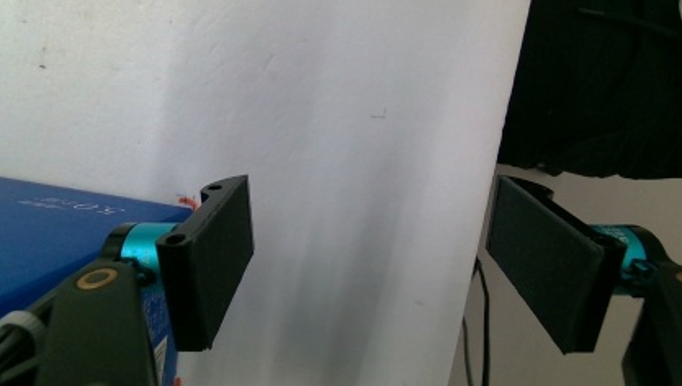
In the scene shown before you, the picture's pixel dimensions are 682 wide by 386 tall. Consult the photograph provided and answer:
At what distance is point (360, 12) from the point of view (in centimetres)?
16.2

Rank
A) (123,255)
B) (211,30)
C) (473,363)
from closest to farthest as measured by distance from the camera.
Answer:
(123,255), (211,30), (473,363)

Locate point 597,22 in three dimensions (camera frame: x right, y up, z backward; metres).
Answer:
(0.193, 0.128, -0.264)

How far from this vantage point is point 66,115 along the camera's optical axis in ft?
0.548

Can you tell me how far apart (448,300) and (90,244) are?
15.4cm

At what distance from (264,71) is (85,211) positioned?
0.311 ft

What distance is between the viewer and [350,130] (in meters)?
0.169

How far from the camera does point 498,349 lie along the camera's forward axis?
2.812 feet

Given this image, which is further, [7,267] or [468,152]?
[468,152]

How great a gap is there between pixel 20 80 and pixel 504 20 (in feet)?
0.746

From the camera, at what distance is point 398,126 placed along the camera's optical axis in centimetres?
16.9

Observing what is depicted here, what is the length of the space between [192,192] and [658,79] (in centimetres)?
33.8

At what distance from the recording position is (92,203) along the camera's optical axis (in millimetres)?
151

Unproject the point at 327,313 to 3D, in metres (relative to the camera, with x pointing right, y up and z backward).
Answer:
(-0.007, -0.061, -0.180)

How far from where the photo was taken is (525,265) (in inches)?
3.66

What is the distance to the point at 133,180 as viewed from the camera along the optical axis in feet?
0.562

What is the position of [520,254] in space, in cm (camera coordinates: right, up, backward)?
(4.8, -1.6, -9.5)

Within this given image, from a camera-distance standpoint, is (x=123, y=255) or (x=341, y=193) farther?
(x=341, y=193)

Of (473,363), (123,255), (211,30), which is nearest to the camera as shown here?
(123,255)

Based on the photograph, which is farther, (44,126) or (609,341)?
(609,341)

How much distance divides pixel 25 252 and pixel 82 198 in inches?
2.46

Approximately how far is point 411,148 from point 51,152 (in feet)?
0.568

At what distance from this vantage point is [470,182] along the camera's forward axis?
0.172 metres
